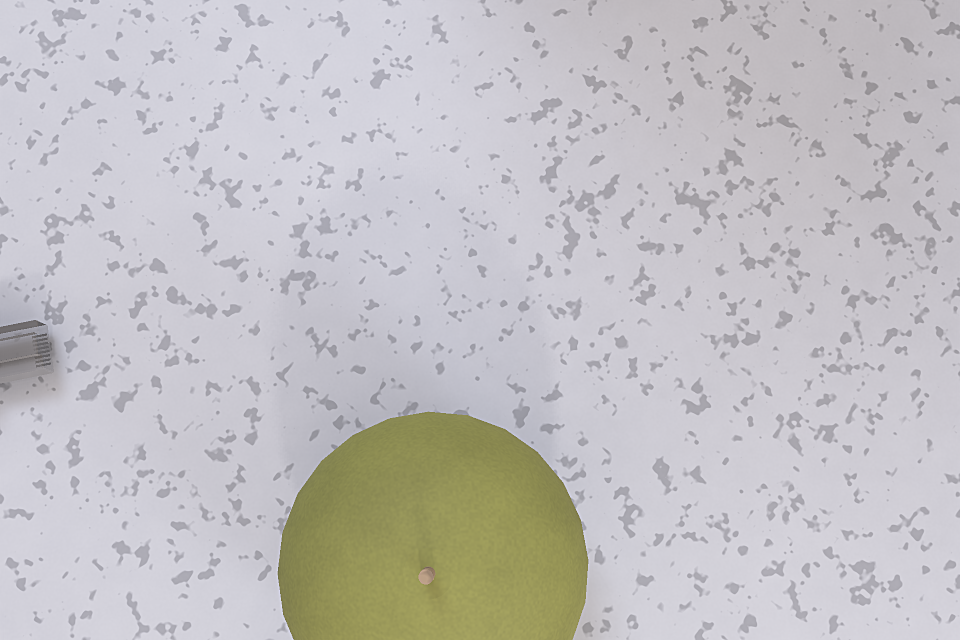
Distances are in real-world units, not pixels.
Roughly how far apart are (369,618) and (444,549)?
1.8cm

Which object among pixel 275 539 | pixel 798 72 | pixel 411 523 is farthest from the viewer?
pixel 798 72

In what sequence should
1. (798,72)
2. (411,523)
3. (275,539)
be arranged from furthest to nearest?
(798,72), (275,539), (411,523)

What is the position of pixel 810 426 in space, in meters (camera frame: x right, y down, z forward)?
(0.077, 0.025, 0.257)

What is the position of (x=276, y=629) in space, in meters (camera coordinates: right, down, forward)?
(-0.046, 0.070, 0.248)

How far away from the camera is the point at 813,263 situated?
10.39 inches

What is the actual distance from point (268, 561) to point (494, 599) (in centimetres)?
7.5

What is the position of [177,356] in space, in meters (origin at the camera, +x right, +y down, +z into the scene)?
(-0.071, 0.009, 0.259)

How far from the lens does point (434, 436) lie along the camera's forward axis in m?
0.209

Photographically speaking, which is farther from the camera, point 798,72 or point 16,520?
point 798,72

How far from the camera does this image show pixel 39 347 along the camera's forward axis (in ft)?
0.815

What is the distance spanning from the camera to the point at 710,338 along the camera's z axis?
0.855 ft

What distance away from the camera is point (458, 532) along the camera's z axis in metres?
0.197

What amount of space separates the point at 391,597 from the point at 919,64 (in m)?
0.186

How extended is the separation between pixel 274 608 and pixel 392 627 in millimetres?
64

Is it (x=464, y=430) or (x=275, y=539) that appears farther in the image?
(x=275, y=539)

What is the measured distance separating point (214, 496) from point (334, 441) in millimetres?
30

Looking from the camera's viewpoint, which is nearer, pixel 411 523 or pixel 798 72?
pixel 411 523

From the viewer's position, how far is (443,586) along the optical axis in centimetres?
19.4

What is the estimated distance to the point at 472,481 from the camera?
20.2 cm

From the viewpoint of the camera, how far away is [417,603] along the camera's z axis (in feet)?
0.636

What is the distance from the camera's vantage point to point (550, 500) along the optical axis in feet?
0.686

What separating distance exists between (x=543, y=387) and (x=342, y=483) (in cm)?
6.8
